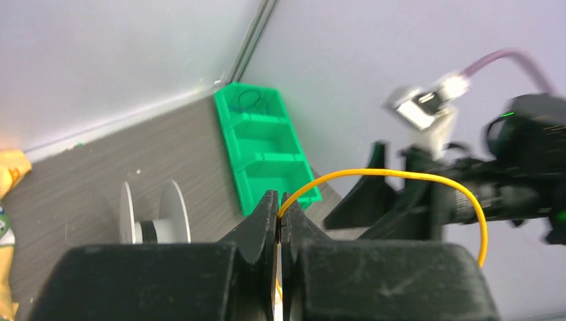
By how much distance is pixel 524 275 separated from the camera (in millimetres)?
675

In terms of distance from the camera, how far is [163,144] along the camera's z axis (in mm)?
654

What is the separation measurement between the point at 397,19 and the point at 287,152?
39.7 cm

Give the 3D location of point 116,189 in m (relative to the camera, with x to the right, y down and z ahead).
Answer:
(-0.319, 0.052, 0.549)

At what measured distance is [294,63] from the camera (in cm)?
77.8

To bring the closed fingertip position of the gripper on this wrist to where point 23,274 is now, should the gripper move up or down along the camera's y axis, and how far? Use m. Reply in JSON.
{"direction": "down", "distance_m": 0.146}

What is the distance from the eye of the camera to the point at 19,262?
0.425m

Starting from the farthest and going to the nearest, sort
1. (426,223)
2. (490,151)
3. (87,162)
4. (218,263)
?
(87,162) → (490,151) → (426,223) → (218,263)

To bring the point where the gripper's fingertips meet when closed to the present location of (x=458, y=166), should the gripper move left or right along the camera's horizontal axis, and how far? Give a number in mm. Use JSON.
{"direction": "right", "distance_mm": 166}

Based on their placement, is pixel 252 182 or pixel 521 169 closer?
pixel 521 169

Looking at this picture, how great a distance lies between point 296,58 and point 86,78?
483 millimetres

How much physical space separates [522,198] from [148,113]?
703mm

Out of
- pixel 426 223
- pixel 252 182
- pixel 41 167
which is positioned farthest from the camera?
pixel 252 182

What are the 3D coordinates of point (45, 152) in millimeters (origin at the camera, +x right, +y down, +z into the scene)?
(-444, -18, 533)

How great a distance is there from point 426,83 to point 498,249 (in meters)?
0.436

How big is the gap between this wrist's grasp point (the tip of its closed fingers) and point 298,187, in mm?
589

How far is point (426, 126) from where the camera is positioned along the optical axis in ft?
0.853

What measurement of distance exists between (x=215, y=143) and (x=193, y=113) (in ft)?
0.339

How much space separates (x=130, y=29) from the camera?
0.501 meters

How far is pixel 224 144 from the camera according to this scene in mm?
740

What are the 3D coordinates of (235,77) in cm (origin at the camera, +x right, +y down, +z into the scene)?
(-14.3, -25.9, 88.0)

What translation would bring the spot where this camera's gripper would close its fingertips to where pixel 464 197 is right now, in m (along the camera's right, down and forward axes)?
(0.162, 0.013, 0.103)

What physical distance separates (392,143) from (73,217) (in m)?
0.688

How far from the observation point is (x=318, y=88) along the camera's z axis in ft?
2.526

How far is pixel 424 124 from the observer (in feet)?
0.852

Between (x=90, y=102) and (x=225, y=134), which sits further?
(x=225, y=134)

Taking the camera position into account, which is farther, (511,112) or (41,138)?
(41,138)
